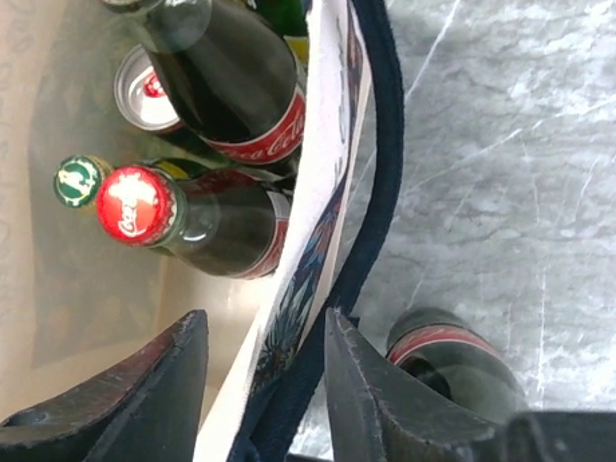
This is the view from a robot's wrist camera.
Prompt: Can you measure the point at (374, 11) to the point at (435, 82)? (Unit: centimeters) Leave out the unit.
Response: 21.7

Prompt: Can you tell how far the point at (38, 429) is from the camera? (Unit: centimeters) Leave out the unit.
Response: 6.5

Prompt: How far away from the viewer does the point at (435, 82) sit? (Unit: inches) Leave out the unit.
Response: 15.9

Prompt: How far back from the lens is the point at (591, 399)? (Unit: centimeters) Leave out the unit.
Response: 37.3

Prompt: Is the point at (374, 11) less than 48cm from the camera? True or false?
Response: True

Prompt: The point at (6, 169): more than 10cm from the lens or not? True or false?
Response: True

